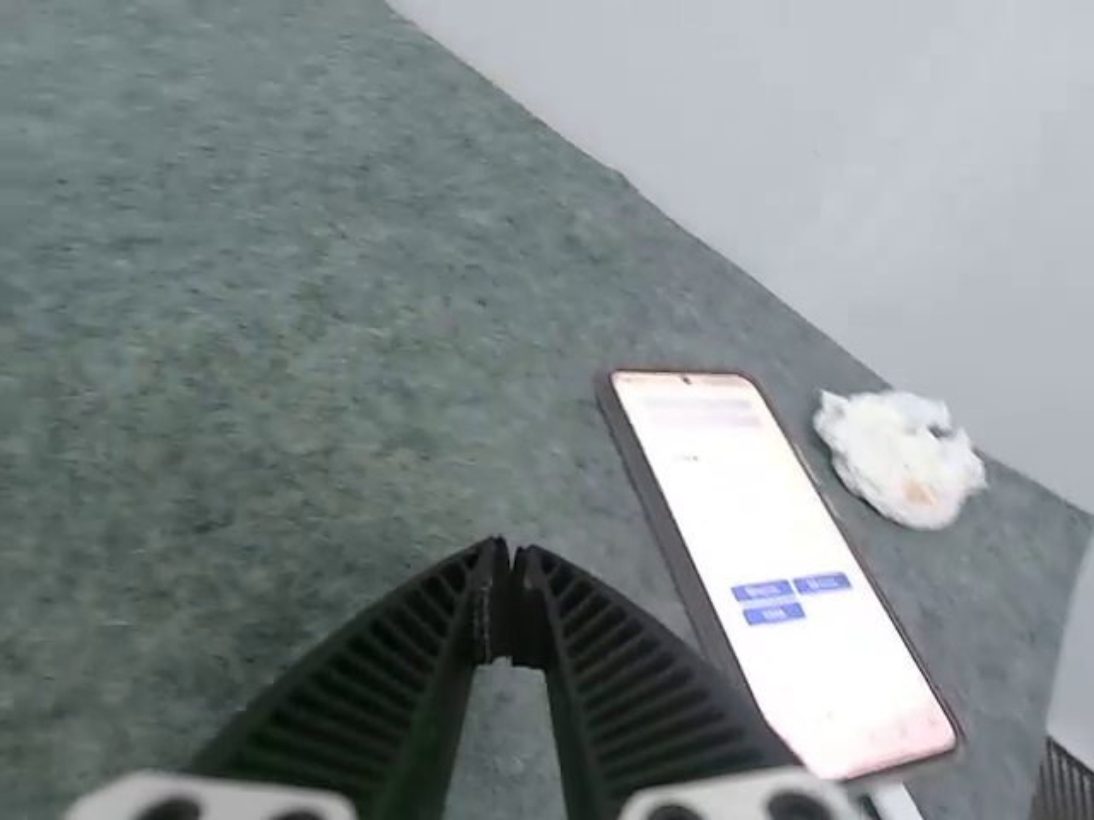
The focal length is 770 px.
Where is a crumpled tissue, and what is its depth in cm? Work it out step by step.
Location: (896, 451)
Endpoints: (856, 393), (952, 522)
Size in the image = √((952 - 856)² + (522 - 393)²) = 161 px
Actual size ≈ 6.6 cm
Depth = focal length · actual size / size in the image = 770 · 6.6 / 161 = 31.6 cm
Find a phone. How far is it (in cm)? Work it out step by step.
Location: (768, 566)
Endpoints: (643, 369), (883, 776)
Size in the image = √((883 - 643)² + (776 - 369)²) = 472 px
Actual size ≈ 15.8 cm
Depth = focal length · actual size / size in the image = 770 · 15.8 / 472 = 25.8 cm
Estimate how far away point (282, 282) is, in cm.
26.6
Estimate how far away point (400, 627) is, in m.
0.104
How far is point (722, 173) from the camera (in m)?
0.440
